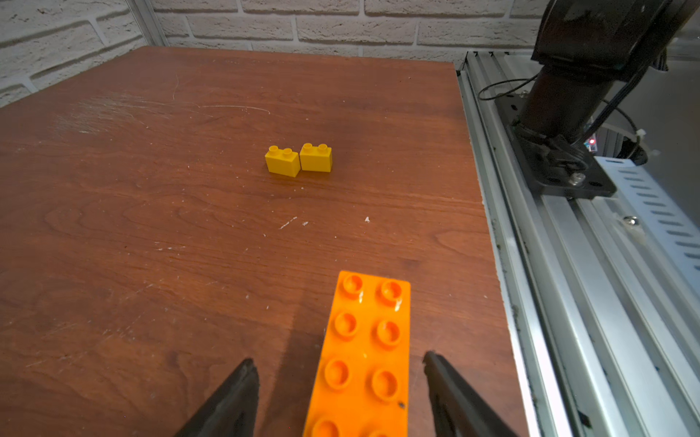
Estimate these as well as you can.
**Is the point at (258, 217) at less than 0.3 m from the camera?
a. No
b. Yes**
b

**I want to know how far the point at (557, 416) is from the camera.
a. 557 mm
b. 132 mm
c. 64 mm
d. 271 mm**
b

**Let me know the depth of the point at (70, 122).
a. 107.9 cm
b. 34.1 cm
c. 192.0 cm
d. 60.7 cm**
b

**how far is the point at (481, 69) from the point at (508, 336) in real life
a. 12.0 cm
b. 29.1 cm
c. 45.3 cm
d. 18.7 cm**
c

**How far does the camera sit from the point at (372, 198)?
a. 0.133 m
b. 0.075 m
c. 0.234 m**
c

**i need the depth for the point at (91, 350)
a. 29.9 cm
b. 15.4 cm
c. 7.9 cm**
b

